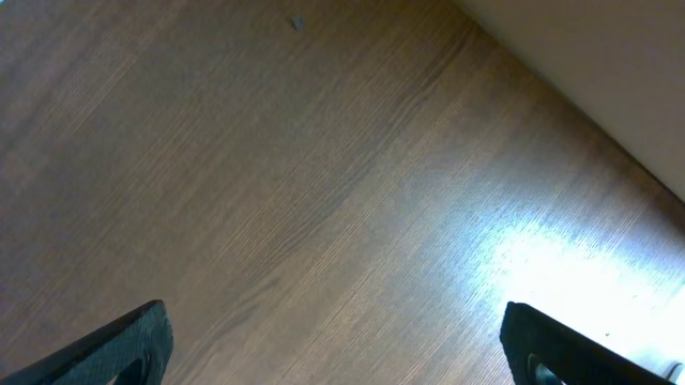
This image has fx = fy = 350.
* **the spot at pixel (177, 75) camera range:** 38.2cm
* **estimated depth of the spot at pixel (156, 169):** 37.9cm
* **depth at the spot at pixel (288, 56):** 39.0cm
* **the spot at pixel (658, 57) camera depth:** 27.7cm
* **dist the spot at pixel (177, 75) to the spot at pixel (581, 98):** 45.7cm
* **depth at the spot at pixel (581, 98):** 39.3cm
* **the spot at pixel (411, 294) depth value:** 39.7cm
